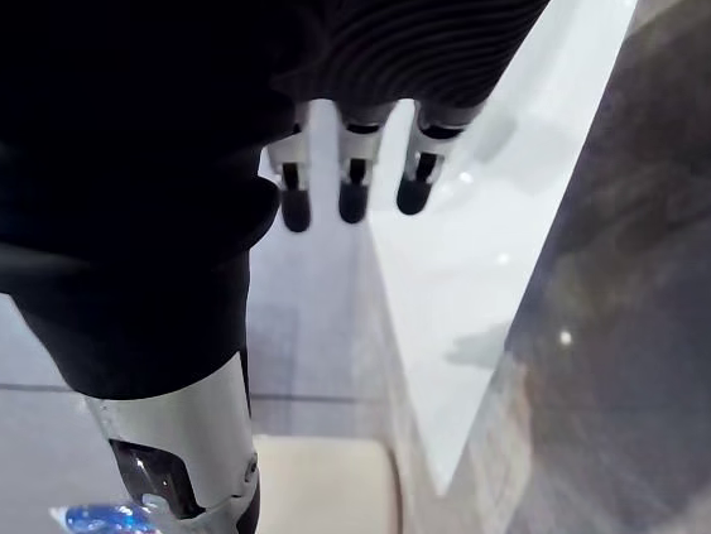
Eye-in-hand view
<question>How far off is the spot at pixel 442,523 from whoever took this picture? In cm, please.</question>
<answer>The spot at pixel 442,523 sits about 13.0 centimeters away.</answer>
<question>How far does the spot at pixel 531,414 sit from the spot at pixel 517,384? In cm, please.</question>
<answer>Best guess: 0.8 centimeters.</answer>
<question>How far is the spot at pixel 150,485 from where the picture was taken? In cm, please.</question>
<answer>Around 7.5 centimeters.</answer>
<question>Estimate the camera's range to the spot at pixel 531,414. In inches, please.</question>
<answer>About 3.2 inches.</answer>
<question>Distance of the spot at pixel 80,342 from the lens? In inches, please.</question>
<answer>Approximately 2.3 inches.</answer>
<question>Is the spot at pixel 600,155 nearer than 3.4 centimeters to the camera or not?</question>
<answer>No</answer>
